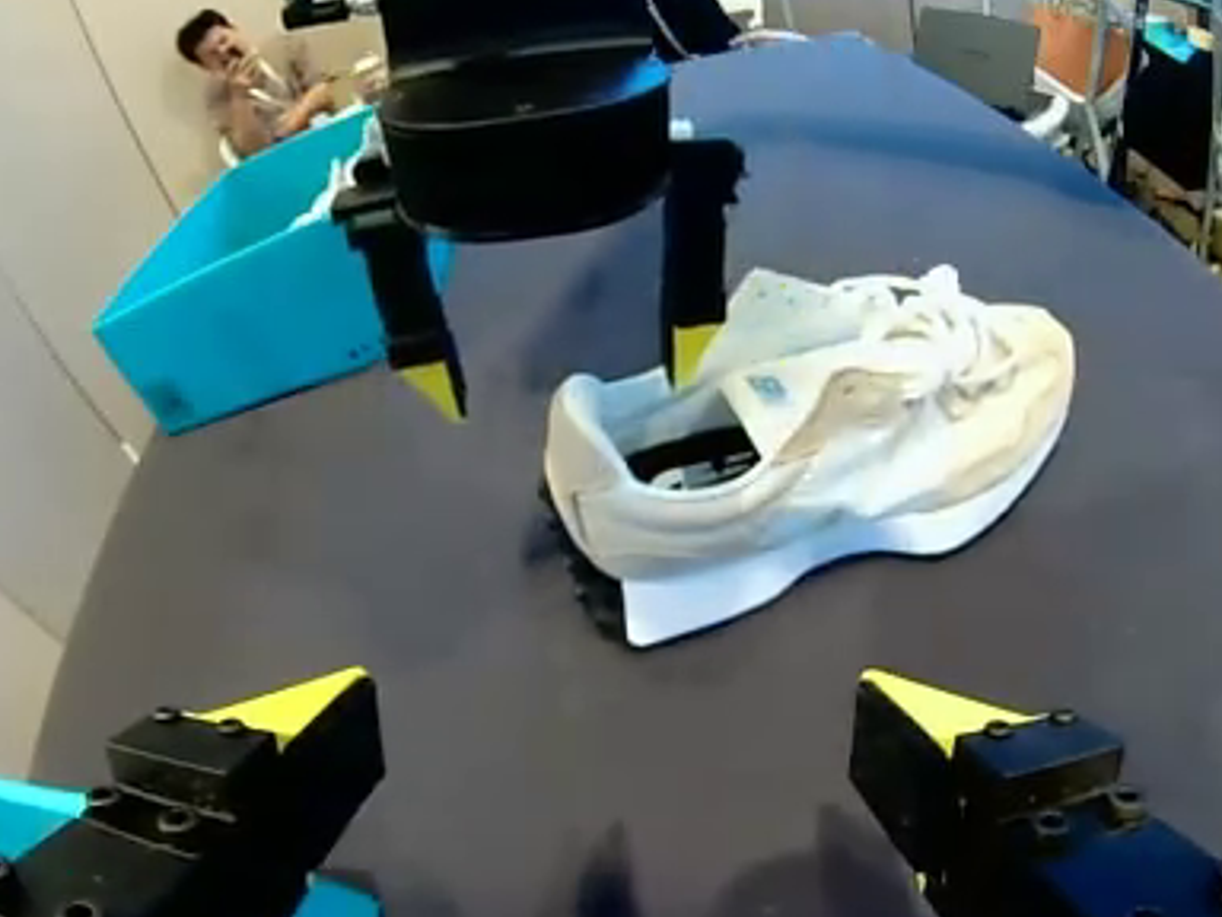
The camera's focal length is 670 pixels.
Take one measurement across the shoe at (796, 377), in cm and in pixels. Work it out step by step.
Physical size ≈ 13.2 cm
Edges: (764, 272), (851, 552)
Size in pixels = sqrt((851 - 764)^2 + (552 - 272)^2) = 293 px
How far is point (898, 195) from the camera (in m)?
0.539
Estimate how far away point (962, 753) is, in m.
0.069
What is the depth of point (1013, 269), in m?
0.435
